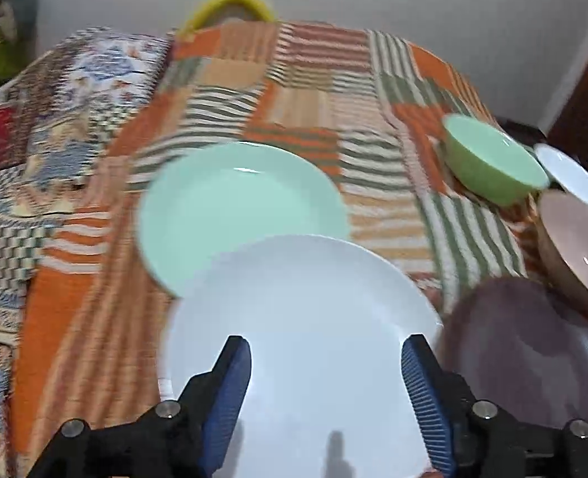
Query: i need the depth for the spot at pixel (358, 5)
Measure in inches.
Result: 48.9 in
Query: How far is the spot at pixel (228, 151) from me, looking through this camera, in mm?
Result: 334 mm
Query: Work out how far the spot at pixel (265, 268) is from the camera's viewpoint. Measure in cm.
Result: 24.4 cm
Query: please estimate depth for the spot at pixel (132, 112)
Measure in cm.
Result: 51.3 cm
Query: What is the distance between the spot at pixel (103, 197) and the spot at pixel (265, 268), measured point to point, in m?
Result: 0.251 m
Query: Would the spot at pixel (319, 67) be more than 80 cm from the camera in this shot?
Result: no
